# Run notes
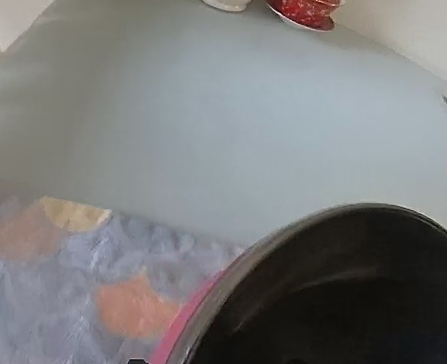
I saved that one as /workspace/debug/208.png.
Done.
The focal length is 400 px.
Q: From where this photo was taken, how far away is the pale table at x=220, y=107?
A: 398 millimetres
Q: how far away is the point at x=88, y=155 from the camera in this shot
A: 314 millimetres
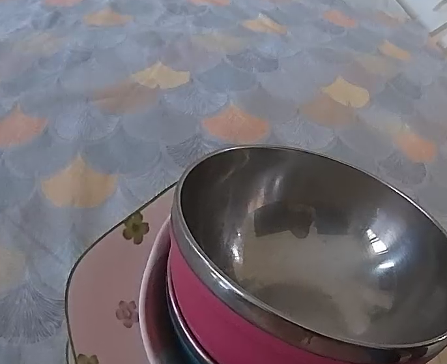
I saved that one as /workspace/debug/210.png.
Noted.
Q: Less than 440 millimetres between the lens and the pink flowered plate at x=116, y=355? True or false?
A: true
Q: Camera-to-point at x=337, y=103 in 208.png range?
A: 476 millimetres
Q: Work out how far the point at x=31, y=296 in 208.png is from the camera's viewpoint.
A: 231 millimetres
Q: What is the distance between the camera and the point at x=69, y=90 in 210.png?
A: 347 millimetres
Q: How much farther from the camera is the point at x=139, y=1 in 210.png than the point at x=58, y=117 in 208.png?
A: 138 millimetres
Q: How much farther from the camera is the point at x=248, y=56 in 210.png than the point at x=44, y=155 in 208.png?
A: 118 millimetres
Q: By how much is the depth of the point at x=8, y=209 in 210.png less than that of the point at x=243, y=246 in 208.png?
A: 43 millimetres
